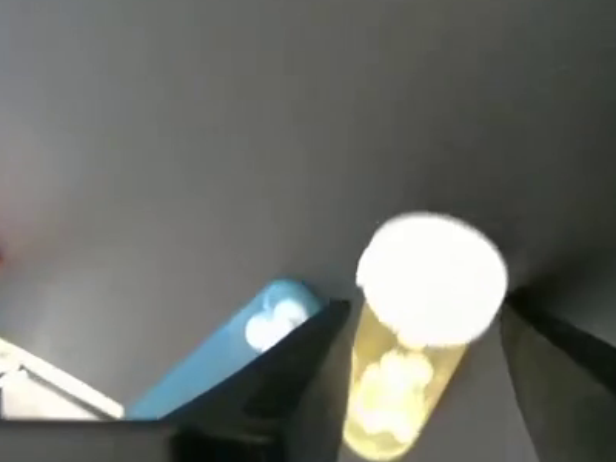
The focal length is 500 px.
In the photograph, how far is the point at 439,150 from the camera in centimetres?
8.5

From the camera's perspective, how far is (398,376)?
0.092 metres

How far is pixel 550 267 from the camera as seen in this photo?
83 millimetres

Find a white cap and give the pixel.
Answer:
(431, 279)

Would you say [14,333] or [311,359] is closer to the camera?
[311,359]

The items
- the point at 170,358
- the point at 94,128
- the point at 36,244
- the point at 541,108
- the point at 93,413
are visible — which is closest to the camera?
the point at 541,108

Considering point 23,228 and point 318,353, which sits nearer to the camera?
point 318,353

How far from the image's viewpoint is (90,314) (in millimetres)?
171

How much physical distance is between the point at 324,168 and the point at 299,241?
20 mm

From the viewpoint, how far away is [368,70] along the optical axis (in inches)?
3.34

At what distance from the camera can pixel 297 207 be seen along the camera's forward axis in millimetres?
108

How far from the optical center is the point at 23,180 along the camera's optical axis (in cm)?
16.9

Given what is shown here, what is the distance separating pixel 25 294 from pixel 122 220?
7.1 centimetres

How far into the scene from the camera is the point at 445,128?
81 mm

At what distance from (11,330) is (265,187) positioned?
0.158 m

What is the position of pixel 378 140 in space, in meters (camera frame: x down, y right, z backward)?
(-0.016, 0.013, -0.090)

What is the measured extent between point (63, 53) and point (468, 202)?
0.104m

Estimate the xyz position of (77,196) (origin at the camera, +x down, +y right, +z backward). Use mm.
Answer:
(-10, -66, -156)
